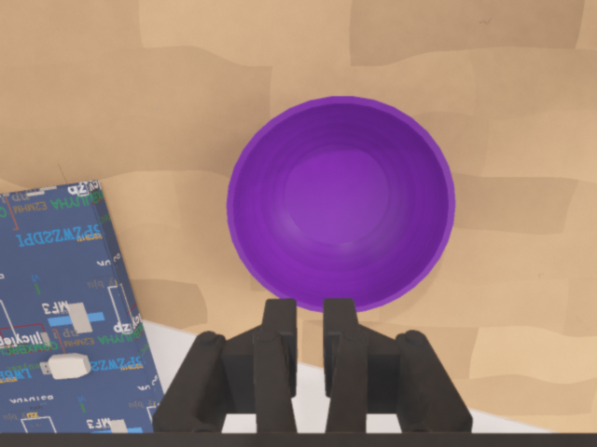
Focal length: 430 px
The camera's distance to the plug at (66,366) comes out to two hundred forty-two millimetres.
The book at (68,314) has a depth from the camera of two hundred thirty-eight millimetres.
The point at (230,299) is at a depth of two hundred forty-seven millimetres.
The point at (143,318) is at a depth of two hundred fifty-four millimetres.
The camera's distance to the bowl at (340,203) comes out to two hundred twenty-two millimetres.
